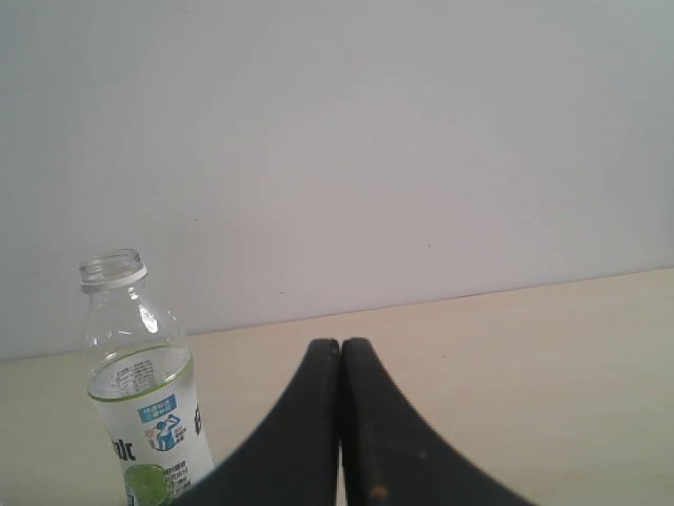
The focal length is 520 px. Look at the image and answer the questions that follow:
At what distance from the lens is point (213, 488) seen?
0.063 m

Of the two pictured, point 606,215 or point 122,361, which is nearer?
point 122,361

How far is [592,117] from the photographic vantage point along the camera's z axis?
0.663m

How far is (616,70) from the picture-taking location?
2.109 feet

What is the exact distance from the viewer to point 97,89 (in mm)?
632

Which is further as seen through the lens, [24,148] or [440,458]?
[24,148]

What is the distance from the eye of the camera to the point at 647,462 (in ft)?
1.334

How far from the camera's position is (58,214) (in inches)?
27.08

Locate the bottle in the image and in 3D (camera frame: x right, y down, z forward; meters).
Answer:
(137, 390), at (-0.128, 0.102, 0.338)

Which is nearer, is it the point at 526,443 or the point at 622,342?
the point at 526,443

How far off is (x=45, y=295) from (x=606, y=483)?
0.700m

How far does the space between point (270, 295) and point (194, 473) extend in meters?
0.376

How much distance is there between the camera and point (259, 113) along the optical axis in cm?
64.7

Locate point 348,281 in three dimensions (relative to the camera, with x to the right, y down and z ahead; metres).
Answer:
(0.018, 0.070, 0.735)

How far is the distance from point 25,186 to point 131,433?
46.2 cm

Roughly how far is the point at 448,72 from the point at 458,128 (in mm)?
70

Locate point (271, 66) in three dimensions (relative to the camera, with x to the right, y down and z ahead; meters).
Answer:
(-0.077, -0.199, 0.628)

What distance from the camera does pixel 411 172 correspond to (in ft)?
2.232
